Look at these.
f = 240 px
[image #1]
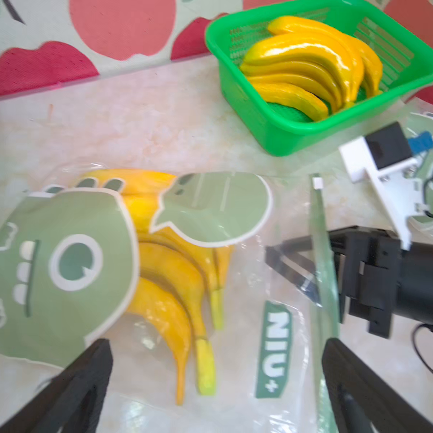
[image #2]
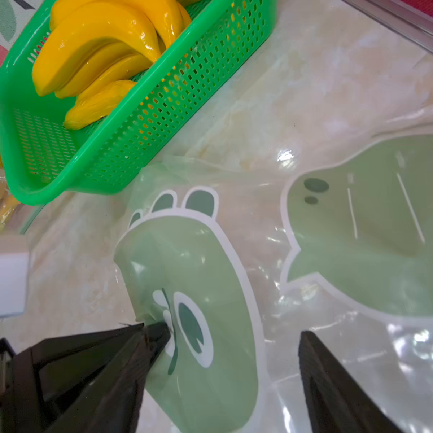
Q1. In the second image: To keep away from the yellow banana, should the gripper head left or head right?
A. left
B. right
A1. B

